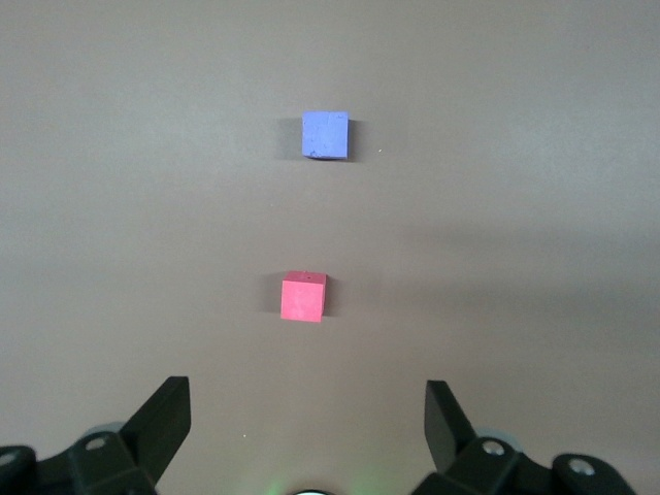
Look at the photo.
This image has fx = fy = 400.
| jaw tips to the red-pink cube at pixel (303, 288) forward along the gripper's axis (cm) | 41.6 |
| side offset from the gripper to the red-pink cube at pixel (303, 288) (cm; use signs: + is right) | -3.3 |
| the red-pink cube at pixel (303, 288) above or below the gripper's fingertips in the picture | above |
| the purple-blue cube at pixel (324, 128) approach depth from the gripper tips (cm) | 39.3 |
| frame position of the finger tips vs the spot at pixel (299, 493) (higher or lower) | higher |
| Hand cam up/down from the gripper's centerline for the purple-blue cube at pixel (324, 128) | up |
